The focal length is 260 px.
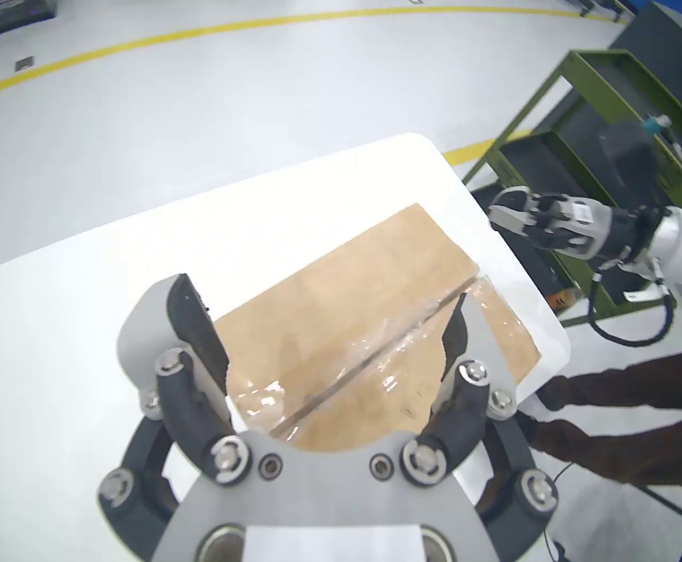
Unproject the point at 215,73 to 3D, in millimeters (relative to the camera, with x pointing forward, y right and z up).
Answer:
(1423, -725, 1201)

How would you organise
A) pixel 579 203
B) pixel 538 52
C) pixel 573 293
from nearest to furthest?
1. pixel 579 203
2. pixel 573 293
3. pixel 538 52

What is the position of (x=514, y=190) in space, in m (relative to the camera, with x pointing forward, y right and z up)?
(0.324, 0.214, 0.111)

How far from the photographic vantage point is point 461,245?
54.2cm

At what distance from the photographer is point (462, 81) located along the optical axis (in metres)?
1.819

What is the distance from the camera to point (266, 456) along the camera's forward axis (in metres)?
0.059

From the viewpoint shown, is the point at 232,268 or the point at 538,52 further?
the point at 538,52

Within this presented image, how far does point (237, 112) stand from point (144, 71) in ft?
2.050

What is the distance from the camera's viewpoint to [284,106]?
1431mm

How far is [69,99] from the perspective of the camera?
1.193 metres

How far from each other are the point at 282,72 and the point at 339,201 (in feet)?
5.000

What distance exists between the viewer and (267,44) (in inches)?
62.37

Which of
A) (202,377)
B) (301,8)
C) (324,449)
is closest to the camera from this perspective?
(202,377)

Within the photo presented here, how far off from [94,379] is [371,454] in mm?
478

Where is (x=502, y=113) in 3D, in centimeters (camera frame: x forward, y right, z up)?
(178.6, 111.9, 116.3)

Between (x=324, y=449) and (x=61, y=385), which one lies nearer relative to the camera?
(x=324, y=449)

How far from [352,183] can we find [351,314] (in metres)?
0.356

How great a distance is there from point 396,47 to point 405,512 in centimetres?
249.0

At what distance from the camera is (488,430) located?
82 millimetres

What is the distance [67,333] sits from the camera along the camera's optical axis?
14.08 inches

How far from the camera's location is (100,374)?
1.149ft

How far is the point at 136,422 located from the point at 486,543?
45.8 centimetres

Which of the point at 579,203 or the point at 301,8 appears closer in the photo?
the point at 579,203
